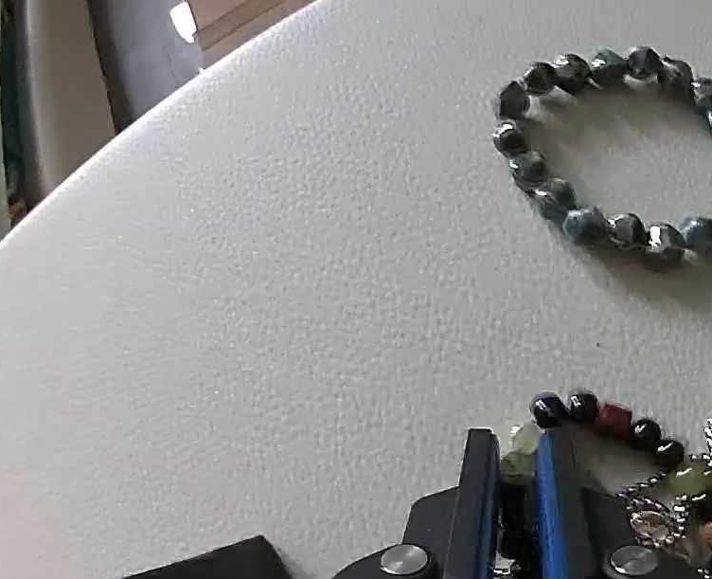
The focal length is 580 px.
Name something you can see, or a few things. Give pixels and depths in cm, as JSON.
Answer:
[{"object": "white table", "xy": [282, 244], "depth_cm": 14.8}]

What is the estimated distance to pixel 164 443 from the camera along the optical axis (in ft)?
0.47

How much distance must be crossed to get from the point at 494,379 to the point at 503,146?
55mm

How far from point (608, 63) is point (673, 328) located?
69 millimetres

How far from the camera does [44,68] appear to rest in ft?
1.60

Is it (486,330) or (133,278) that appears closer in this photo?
(486,330)

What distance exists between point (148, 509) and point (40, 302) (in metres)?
0.07

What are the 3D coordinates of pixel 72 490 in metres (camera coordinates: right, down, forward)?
(-0.086, 0.056, 0.150)

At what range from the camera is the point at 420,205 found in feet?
0.46

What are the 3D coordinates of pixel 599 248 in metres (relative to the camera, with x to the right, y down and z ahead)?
(0.056, -0.010, 0.126)

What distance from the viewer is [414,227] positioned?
140 mm

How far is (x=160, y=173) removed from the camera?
165mm

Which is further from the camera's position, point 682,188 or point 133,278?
point 133,278

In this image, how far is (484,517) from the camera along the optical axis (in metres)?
0.09

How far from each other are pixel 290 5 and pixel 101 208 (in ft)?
2.24

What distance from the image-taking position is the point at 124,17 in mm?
845

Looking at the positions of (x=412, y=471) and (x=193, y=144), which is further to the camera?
(x=193, y=144)

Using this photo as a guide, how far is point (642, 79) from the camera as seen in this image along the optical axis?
0.13m
